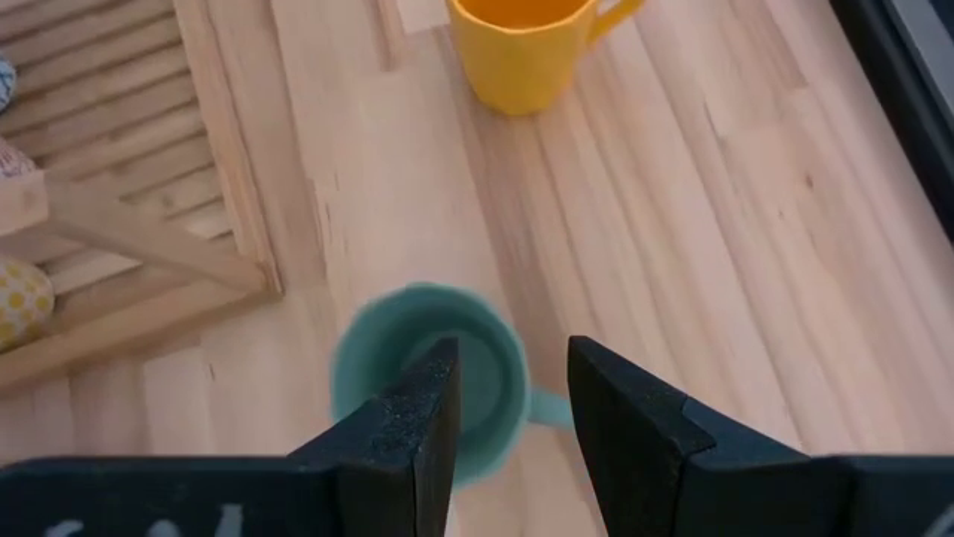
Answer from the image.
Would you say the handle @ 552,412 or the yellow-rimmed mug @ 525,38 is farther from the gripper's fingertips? The yellow-rimmed mug.
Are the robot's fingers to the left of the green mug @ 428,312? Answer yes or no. No.
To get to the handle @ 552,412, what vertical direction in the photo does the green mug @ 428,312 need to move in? Down.
